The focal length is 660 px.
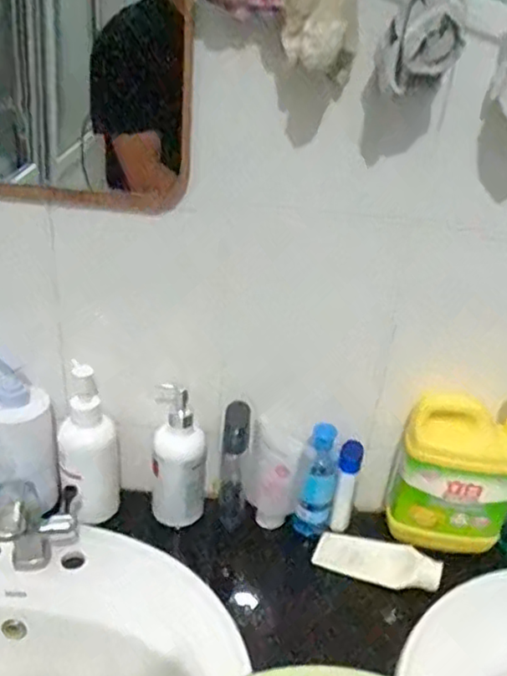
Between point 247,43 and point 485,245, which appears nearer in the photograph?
point 247,43

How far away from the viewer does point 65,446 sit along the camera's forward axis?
80.0 cm

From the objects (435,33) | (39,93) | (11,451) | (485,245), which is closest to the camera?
(435,33)

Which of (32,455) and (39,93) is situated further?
(39,93)

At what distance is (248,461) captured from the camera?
2.786ft

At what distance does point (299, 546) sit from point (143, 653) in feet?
0.782

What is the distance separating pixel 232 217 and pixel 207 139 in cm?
10.0

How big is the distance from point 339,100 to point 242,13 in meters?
0.118

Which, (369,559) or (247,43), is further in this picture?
(369,559)

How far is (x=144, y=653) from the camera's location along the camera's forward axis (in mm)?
749

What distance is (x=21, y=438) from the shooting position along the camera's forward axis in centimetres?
79.1

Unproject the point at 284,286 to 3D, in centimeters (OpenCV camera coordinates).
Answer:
(3.7, -6.0, 78.2)

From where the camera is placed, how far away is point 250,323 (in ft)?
2.674

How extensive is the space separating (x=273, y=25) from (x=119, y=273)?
0.341 metres

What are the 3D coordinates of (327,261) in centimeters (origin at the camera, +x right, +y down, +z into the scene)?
(8.5, -8.6, 75.6)

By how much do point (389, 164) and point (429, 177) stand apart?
44 mm

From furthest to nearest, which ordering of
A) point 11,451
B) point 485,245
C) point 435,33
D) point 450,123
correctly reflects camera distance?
point 11,451
point 485,245
point 450,123
point 435,33

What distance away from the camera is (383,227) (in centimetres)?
72.3

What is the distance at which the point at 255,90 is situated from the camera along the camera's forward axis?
63.6 cm

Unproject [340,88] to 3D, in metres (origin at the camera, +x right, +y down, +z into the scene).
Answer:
(0.082, -0.232, 0.628)

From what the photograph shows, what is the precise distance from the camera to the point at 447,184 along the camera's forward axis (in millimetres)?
684

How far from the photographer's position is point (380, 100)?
0.632 meters

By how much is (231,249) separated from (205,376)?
180mm
